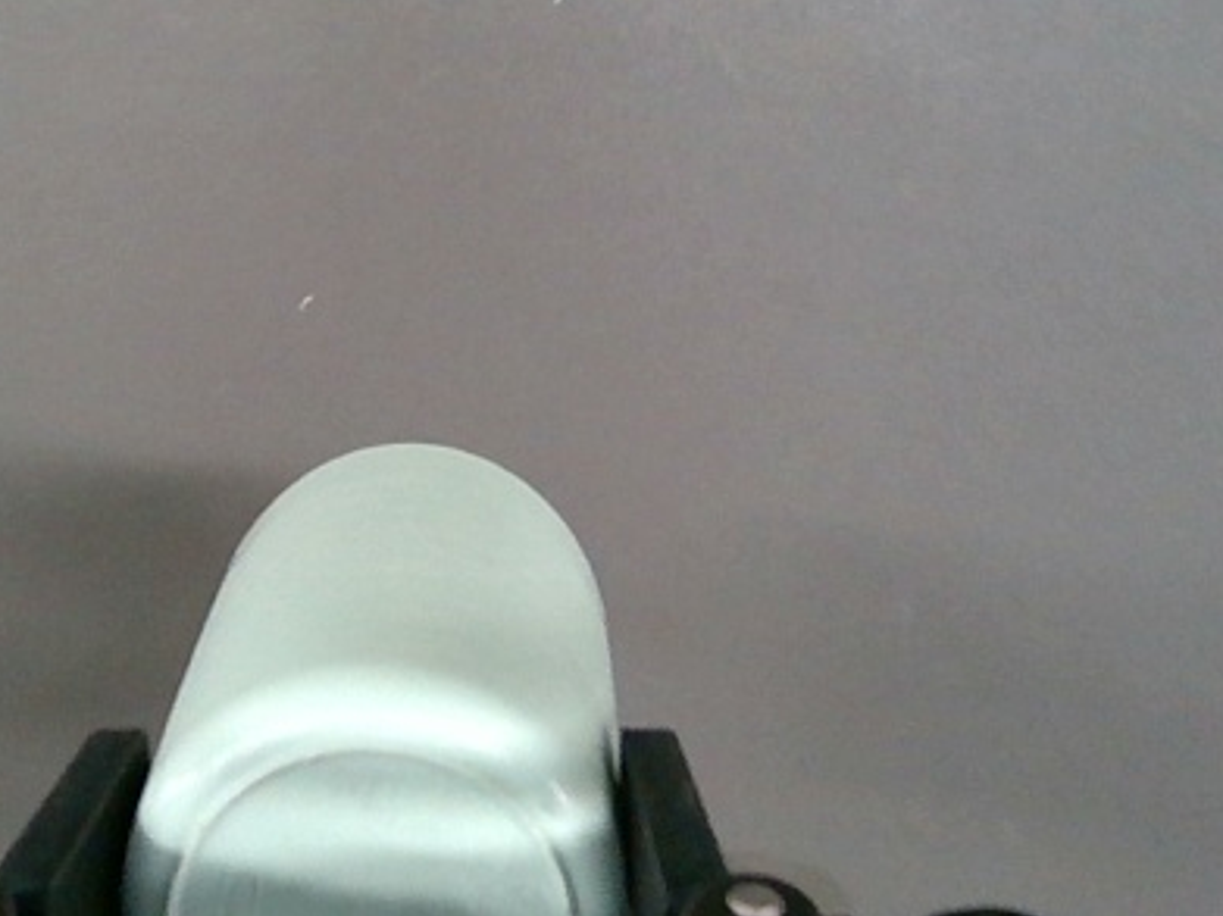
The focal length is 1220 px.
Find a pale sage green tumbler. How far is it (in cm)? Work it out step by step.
Location: (376, 870)
Edge pixels: (148, 783), (611, 783)
Span in pixels = 611 - 148 = 463 px
Real span ≈ 5.2 cm
Depth = focal length × real span / span in pixels = 1220 × 5.2 / 463 = 13.7 cm
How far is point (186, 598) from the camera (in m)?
0.398
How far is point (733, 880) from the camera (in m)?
0.116
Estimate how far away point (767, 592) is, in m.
0.391
